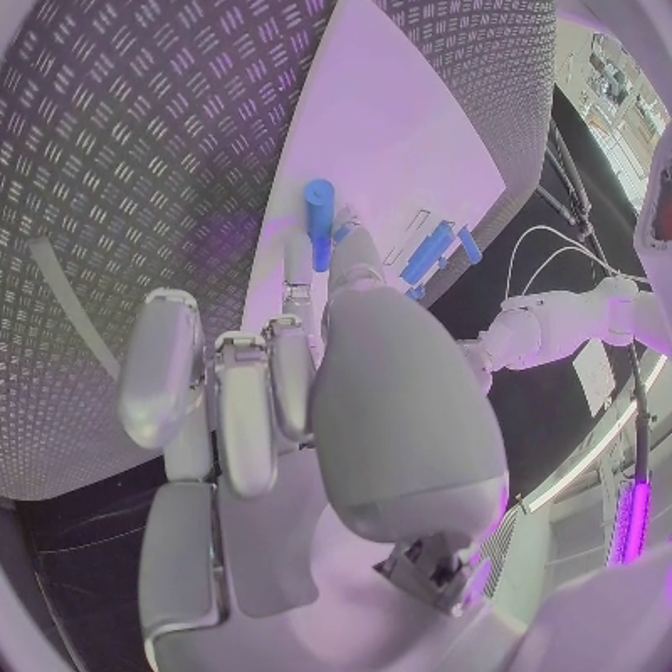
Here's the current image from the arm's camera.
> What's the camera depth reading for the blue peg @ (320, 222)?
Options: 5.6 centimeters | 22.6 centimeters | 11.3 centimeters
11.3 centimeters
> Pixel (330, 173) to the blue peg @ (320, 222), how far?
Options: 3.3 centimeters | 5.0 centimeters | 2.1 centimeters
2.1 centimeters
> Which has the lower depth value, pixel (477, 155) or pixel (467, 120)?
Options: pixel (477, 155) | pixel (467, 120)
pixel (467, 120)
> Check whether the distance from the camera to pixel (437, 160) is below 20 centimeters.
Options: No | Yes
Yes
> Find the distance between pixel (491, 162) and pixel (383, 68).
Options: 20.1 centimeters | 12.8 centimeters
20.1 centimeters
